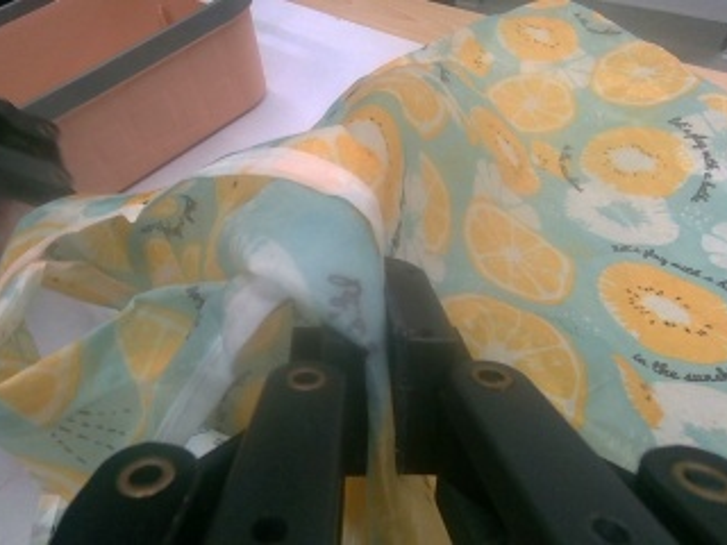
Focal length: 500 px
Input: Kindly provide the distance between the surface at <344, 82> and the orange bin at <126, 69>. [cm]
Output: About 16.8 centimeters
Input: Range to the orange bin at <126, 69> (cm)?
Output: About 29.7 centimeters
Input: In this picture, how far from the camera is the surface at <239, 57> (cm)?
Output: About 35.5 centimeters
